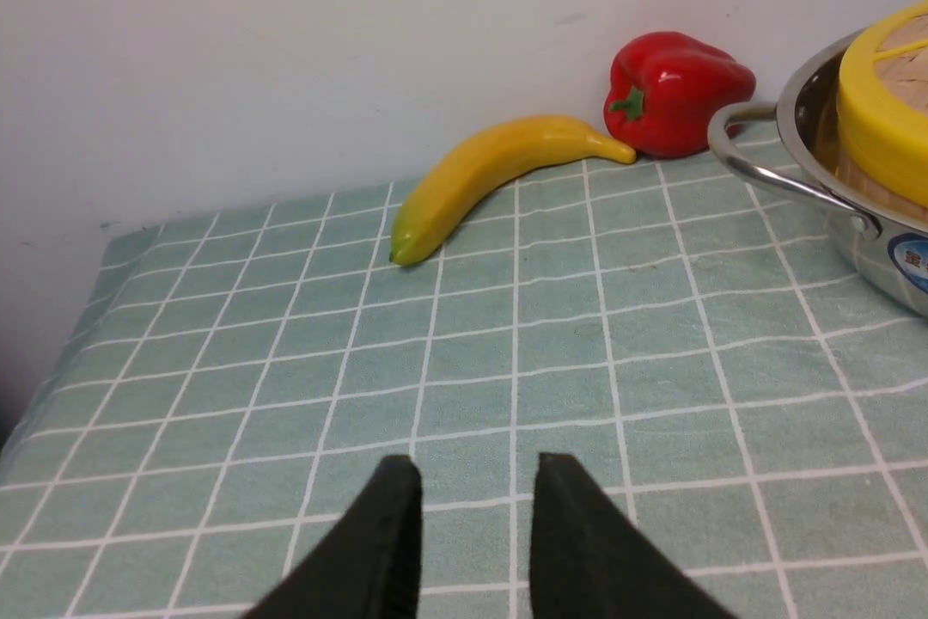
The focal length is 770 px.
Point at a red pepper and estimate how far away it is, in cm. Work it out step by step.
Position in the image: (675, 90)
Edge pixels: (640, 152), (703, 42)
Size in the image = sqrt((703 - 640)**2 + (152 - 42)**2) = 127 px
True size ~ 7.8 cm
Depth = focal length * true size / size in the image = 770 * 7.8 / 127 = 47.3 cm
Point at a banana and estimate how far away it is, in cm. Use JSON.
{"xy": [500, 176], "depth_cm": 52.9}
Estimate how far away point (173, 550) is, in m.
0.342
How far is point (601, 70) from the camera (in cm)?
53.6
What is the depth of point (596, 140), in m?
0.527
